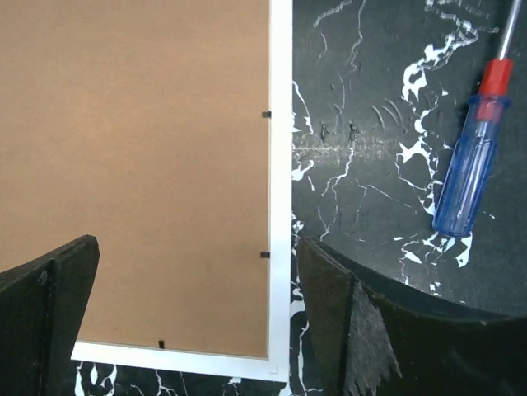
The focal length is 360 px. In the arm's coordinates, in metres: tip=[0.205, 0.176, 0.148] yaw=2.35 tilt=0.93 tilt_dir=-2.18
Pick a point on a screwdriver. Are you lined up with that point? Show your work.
Screwdriver: pixel (468, 177)
Going straight down, the gripper lands at: (241, 230)
Error right in the picture ≈ 0.153 m
Error up in the picture ≈ 0.036 m
Picture right, in the arm's axes = (cos(yaw), sin(yaw)) = (cos(2.35), sin(2.35)) = (-0.703, 0.711)
Picture up, in the arm's axes = (-sin(yaw), cos(yaw)) = (-0.711, -0.703)
Move = error right × picture right + error up × picture up = 0.153 × (-0.703, 0.711) + 0.036 × (-0.711, -0.703) = (-0.133, 0.083) m
New position = tip + move = (0.205, 0.176) + (-0.133, 0.083) = (0.072, 0.259) m
Length of the move = √((-0.133)² + 0.083²) = 0.157 m
Lined up (within 0.02 m)? 0.157 ≥ 0.02, so no
